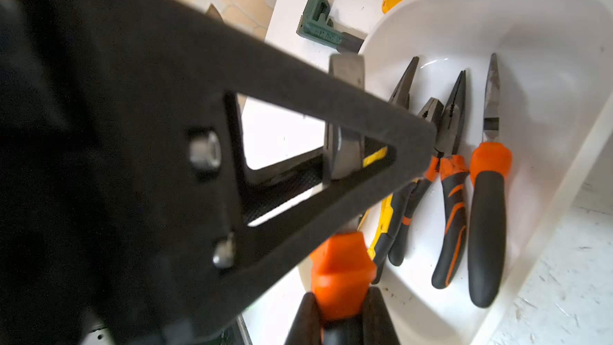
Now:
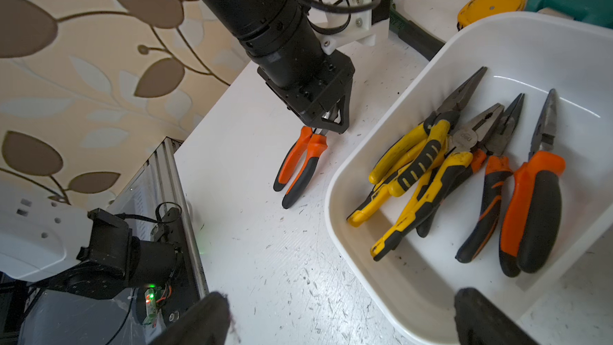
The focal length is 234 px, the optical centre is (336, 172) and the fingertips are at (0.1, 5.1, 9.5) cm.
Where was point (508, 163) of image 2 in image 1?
[462, 161]
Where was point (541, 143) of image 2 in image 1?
[484, 132]
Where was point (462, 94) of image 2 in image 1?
[395, 98]
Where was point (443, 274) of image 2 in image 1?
[427, 300]
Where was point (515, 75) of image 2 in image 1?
[450, 52]
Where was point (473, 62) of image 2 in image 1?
[402, 57]
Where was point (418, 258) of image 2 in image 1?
[402, 286]
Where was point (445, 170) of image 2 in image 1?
[393, 193]
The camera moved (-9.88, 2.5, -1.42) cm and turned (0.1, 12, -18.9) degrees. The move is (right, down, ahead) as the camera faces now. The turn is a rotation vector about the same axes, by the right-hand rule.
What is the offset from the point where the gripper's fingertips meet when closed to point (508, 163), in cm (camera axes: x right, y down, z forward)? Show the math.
Same point in image 1: (462, 161)
Lens distortion: small
Corrected for the turn = (462, 161) rotated by (-0.1, -12, 18.9) degrees = (402, 193)
Shift in x = 402 - 508 = -106 px
Pixels from centre = 402 - 336 = 66 px
Depth = (focal length × move right - pixels from centre × move ahead) / shift = (234 × (-9.88) - 66 × (-1.42)) / (-106) = (-2311.92 - (-93.72)) / (-106) = -2218.2 / (-106) = 20.9 cm
Right of the camera = (x - centre x) × depth / focal length = (508 - 336) × 20.9 / 234 = 15.4 cm
Down from the camera = (y - centre y) × depth / focal length = (163 - 172) × 20.9 / 234 = -0.8 cm
From the fingertips = (right, down, depth) - fingertips = (15.4, -0.8, 20.9) - (0.1, 5.1, 9.5) = (15.3, -5.9, 11.4) cm
Between the fingers? no
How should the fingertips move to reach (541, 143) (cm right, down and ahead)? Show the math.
Same point in image 1: (484, 132)
Lens distortion: small
Corrected for the turn = (484, 132) rotated by (-0.1, -12, 18.9) degrees = (427, 174)
Shift in x = 427 - 541 = -114 px
Pixels from centre = 427 - 336 = 91 px
Depth = (focal length × move right - pixels from centre × move ahead) / shift = (234 × (-9.88) - 91 × (-1.42)) / (-114) = (-2311.92 - (-129.22)) / (-114) = -2182.7 / (-114) = 19.1 cm
Right of the camera ≈ 16.8 cm
Down from the camera ≈ -2.2 cm
From the fingertips = (right, down, depth) - fingertips = (16.8, -2.2, 19.1) - (0.1, 5.1, 9.5) = (16.7, -7.3, 9.6) cm
Between the fingers? no
